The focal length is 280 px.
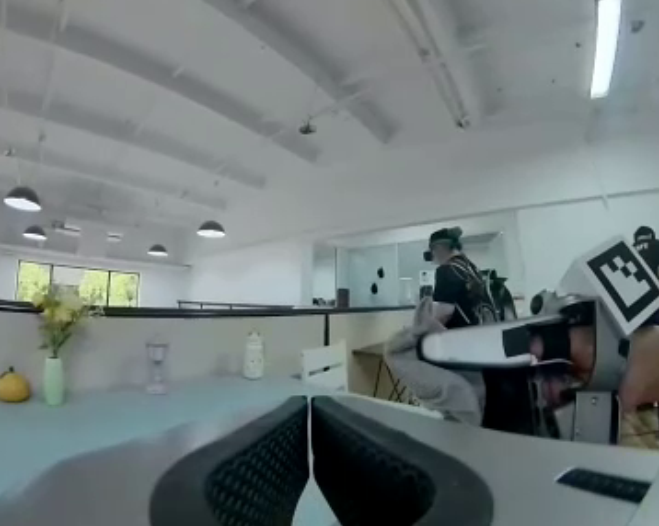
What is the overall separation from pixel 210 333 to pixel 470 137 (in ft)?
13.175

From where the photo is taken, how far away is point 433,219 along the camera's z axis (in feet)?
12.295

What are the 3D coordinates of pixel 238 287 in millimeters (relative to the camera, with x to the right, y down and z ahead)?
(-1809, 500, 5317)

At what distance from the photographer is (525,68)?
7.817 feet

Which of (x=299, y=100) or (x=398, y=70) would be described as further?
(x=299, y=100)

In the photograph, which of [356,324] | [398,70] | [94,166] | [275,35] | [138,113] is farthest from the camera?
[94,166]

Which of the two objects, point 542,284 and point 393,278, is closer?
point 542,284

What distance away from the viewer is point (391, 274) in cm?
538.9

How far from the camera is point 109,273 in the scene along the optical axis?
4477 mm

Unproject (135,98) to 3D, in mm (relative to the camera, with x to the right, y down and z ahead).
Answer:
(-2587, -2261, 2902)

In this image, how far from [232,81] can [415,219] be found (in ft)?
10.121

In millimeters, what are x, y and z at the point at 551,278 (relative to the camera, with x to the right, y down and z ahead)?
(2632, 186, 2865)

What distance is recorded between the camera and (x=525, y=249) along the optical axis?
10.067ft

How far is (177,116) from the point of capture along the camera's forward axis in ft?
11.321

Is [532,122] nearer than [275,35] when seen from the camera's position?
No

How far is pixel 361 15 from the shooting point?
6.865 ft

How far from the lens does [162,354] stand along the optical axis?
0.745 m

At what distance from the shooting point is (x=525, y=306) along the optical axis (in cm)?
305.1

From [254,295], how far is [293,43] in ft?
13.700

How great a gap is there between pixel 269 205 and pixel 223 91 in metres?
2.591

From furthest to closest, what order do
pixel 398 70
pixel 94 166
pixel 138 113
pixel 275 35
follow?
pixel 94 166 → pixel 138 113 → pixel 398 70 → pixel 275 35

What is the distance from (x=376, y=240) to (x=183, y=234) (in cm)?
413.2

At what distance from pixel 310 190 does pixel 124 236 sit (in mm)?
3965
